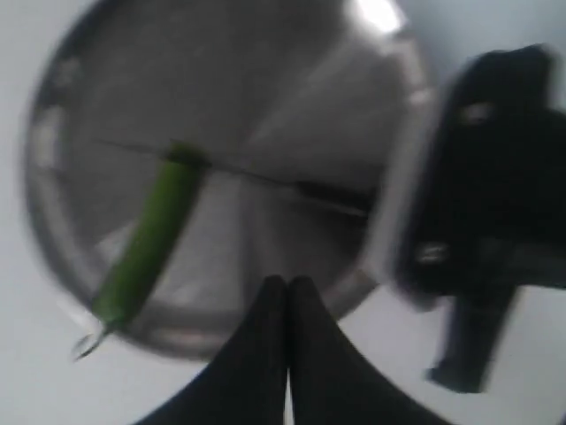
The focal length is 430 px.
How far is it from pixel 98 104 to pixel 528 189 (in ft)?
0.806

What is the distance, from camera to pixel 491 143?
6.19 inches

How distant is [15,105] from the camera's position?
10.92 inches

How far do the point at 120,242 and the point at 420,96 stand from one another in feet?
0.734

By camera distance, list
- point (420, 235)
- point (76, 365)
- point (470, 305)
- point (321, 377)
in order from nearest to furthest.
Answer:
point (321, 377) → point (420, 235) → point (470, 305) → point (76, 365)

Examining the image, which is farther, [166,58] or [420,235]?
[166,58]

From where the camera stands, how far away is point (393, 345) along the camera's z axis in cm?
29.9

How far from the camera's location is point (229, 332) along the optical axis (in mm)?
283

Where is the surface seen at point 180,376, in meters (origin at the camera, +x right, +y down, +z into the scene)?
(-0.064, 0.116, 0.277)

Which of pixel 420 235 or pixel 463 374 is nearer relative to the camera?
pixel 420 235

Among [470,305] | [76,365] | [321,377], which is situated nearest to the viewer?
[321,377]

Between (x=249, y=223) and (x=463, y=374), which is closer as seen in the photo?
(x=463, y=374)

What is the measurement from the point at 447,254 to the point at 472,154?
0.037m

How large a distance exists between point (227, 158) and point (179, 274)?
8.1cm

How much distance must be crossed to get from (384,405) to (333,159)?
0.242m

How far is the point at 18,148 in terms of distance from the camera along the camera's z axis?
27.5cm

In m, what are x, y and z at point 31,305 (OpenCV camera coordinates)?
(-0.153, 0.068, 0.268)

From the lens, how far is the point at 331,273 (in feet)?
0.967

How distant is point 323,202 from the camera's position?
29.5 centimetres

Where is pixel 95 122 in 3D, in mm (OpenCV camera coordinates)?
(-118, -45, 279)

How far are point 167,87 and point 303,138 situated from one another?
96 mm

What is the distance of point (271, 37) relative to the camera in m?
0.296

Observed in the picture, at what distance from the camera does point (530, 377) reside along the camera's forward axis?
305 millimetres
